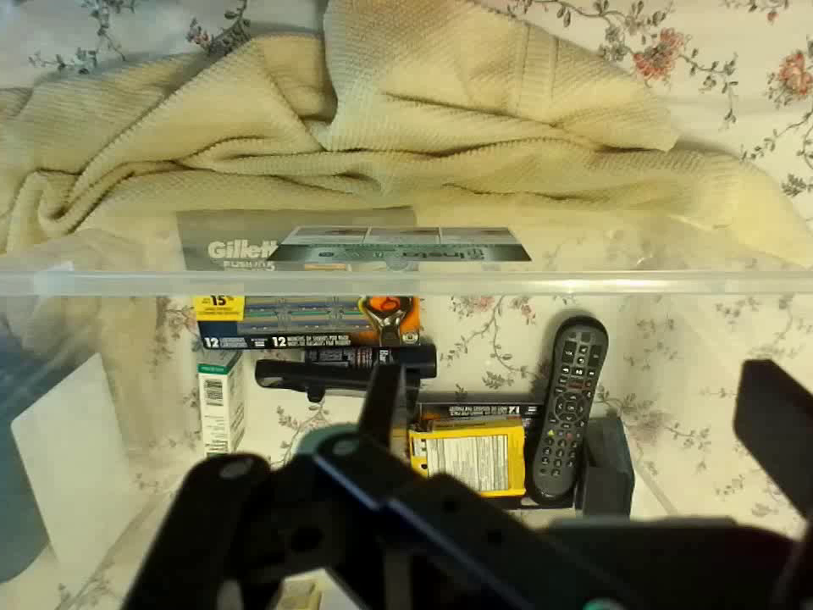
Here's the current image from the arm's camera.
<question>please estimate depth for the black remote at (579, 350)
I need it in centimetres. Return JSON.</question>
<answer>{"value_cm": 57.0}</answer>
<question>The black remote at (579, 350) and the yellow box at (463, 447): distance (centimetres)? Return JSON.</question>
<answer>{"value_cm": 14.5}</answer>
<question>how wide the black remote at (579, 350) is (centimetres)? Return JSON.</question>
<answer>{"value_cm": 4.2}</answer>
<question>How long is the black remote at (579, 350) from one end to the other (centimetres)? Return JSON.</question>
<answer>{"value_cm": 18.5}</answer>
